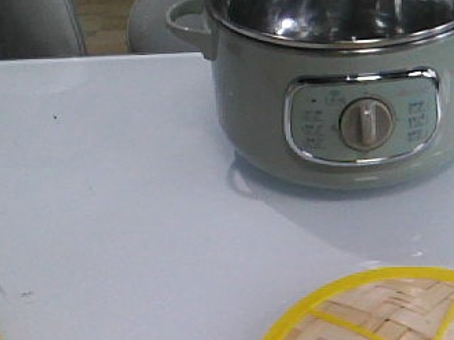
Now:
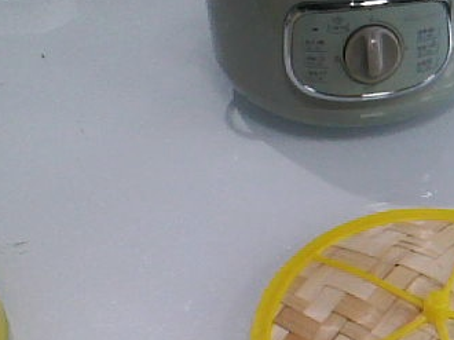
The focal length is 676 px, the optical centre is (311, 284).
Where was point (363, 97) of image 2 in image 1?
[358, 162]
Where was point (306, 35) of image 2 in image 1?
[305, 105]
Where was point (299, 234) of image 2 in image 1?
[294, 289]
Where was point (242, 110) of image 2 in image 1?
[243, 172]
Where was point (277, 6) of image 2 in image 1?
[278, 78]
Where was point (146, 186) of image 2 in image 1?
[150, 241]
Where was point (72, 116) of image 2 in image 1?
[81, 174]
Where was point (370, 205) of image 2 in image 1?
[363, 263]
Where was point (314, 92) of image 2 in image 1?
[311, 157]
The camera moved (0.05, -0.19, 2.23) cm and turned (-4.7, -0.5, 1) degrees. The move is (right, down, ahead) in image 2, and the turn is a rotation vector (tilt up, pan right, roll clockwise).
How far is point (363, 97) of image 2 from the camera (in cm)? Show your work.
In image 1: (358, 162)
Lens distortion: small
Without the rotation = (358, 162) rotated by (4.7, 0.5, -1) degrees = (362, 103)
Disparity in y = 103 - 97 = 6 px, too small to triangulate
Depth ≈ 50.2 cm
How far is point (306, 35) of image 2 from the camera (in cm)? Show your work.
In image 1: (305, 105)
Lens distortion: small
Without the rotation = (305, 105) rotated by (4.7, 0.5, -1) degrees = (307, 44)
Disparity in y = 44 - 35 = 9 px, too small to triangulate
Depth ≈ 47.4 cm
